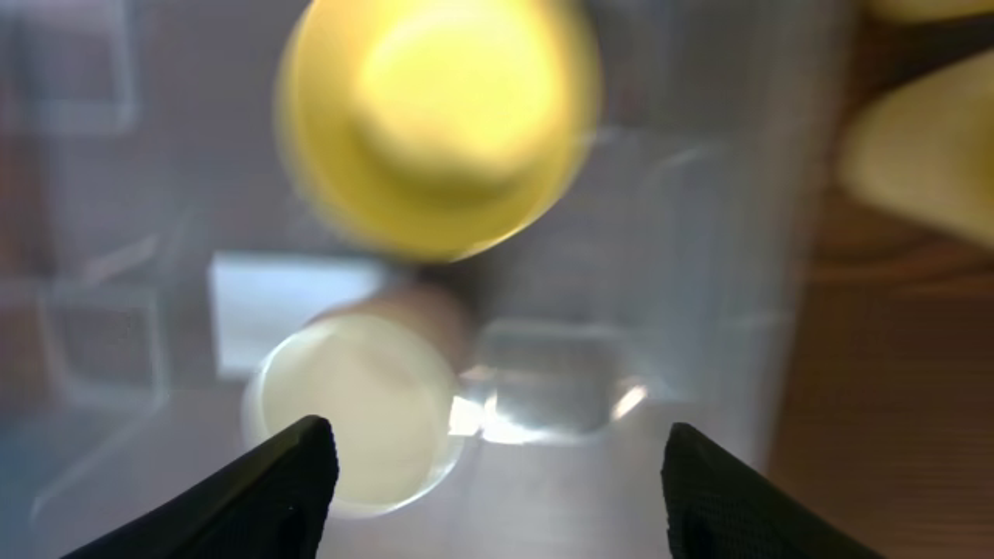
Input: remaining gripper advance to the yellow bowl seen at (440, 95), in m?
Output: The forward distance from the fingertips along the approach axis to the yellow bowl seen at (440, 95) is 0.184 metres.
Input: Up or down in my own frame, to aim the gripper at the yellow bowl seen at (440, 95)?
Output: In the end effector's frame, the vertical direction toward the yellow bowl seen at (440, 95) is up.
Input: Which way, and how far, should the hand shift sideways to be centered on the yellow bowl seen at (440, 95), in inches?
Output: The side offset from the fingertips to the yellow bowl seen at (440, 95) works out to 1.0 inches left.
